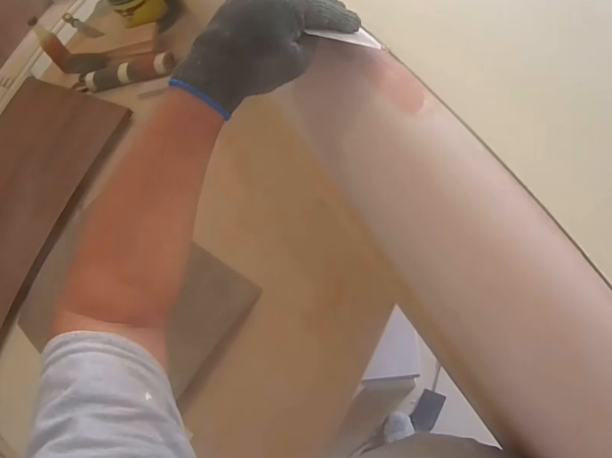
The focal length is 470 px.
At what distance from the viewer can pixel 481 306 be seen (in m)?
0.346

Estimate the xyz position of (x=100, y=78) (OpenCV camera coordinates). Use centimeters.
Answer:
(-51.9, -36.7, 105.6)

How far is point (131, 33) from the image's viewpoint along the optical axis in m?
1.072

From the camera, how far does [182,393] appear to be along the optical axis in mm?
728

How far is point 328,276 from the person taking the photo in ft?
2.551

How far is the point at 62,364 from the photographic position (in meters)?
0.282

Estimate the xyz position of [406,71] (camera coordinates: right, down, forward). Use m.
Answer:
(0.090, -0.143, 0.405)

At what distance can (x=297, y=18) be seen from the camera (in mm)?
354

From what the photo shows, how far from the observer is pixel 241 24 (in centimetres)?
34.8

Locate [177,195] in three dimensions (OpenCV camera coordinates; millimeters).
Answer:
(-99, -25, 354)

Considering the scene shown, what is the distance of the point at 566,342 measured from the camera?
295 millimetres

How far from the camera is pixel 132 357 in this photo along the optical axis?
1.009 ft
